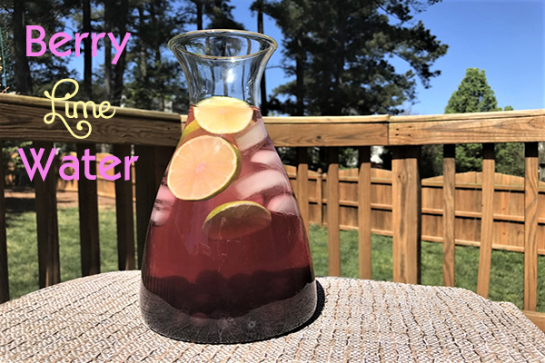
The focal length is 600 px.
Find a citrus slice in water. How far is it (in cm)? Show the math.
Location: (203, 168)
Endpoints: (169, 188), (236, 149)
Size in the image = sqrt((236 - 169)**2 + (188 - 149)**2) = 78 px
Physical size ~ 6.1 cm
Depth = focal length * physical size / size in the image = 600 * 6.1 / 78 = 46.9 cm
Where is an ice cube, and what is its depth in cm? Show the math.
Location: (262, 184)
Endpoints: (234, 188), (287, 181)
Size in the image = sqrt((287 - 234)**2 + (188 - 181)**2) = 53 px
Physical size ~ 4.2 cm
Depth = focal length * physical size / size in the image = 600 * 4.2 / 53 = 47.5 cm
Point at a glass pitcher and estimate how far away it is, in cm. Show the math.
Location: (224, 210)
Endpoints: (222, 30), (227, 340)
Size in the image = sqrt((227 - 222)**2 + (340 - 30)**2) = 310 px
Physical size ~ 24.4 cm
Depth = focal length * physical size / size in the image = 600 * 24.4 / 310 = 47.2 cm
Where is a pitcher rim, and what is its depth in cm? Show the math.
Location: (219, 31)
Endpoints: (168, 42), (277, 44)
Size in the image = sqrt((277 - 168)**2 + (44 - 42)**2) = 109 px
Physical size ~ 9.2 cm
Depth = focal length * physical size / size in the image = 600 * 9.2 / 109 = 50.6 cm
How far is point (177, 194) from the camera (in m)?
0.473
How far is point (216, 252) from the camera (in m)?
0.453
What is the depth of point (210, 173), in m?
0.465
